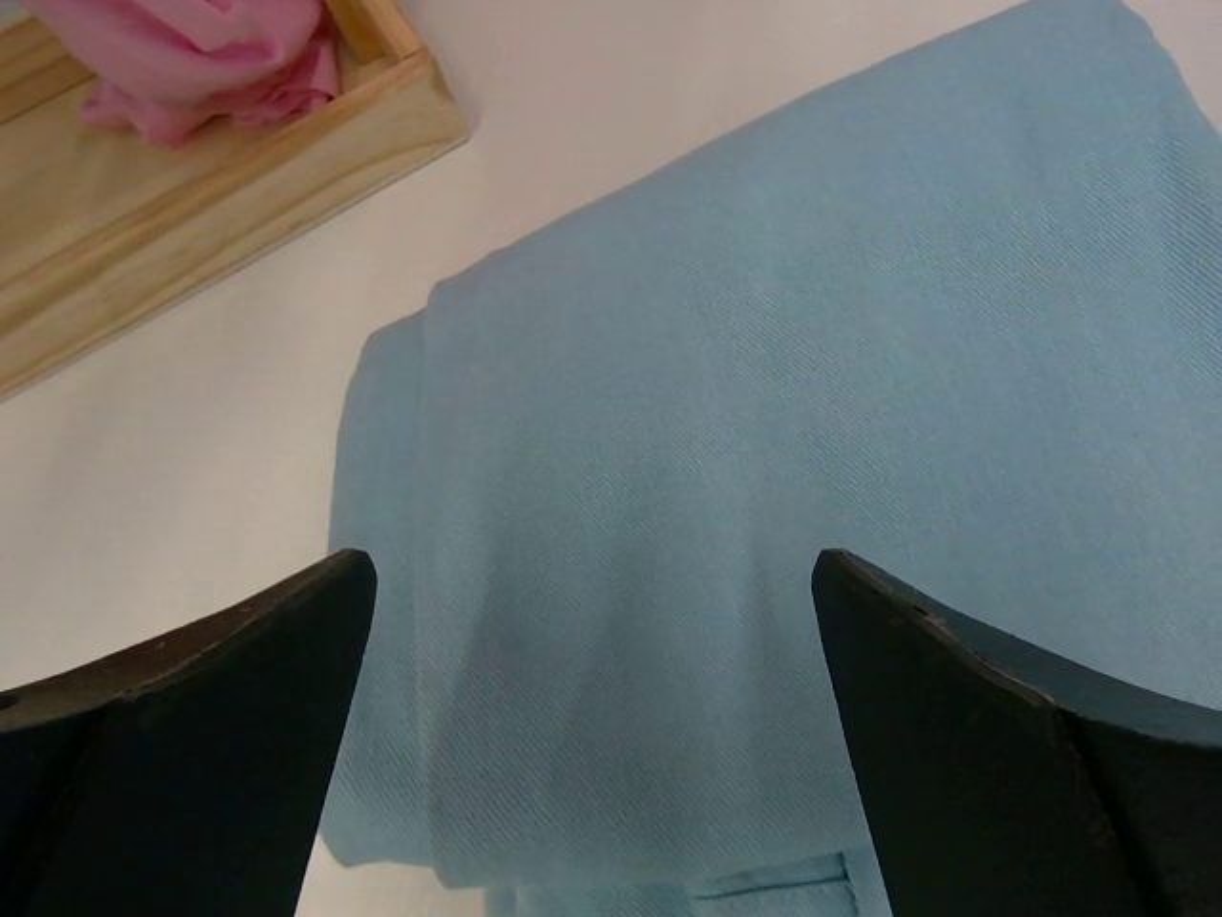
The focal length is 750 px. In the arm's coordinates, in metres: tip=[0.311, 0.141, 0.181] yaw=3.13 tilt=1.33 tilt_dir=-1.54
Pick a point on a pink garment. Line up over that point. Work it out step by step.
Pink garment: at (176, 65)
Spot straight below the gripper: (628, 625)
Offset right in the image ≈ -0.213 m
Offset up in the image ≈ 0.277 m
Image right, in the arm's axes = (cos(yaw), sin(yaw)) = (cos(3.13), sin(3.13)) = (-1.000, 0.012)
Image up, in the arm's axes = (-sin(yaw), cos(yaw)) = (-0.012, -1.000)
Move = offset right · image right + offset up · image up = -0.213 · (-1.000, 0.012) + 0.277 · (-0.012, -1.000) = (0.210, -0.280) m
New position = tip + move = (0.311, 0.141) + (0.210, -0.280) = (0.521, -0.139) m
Distance to move = √(0.210² + (-0.280)²) = 0.350 m
Lined up already (within 0.02 m)? 0.350 ≥ 0.02, so no
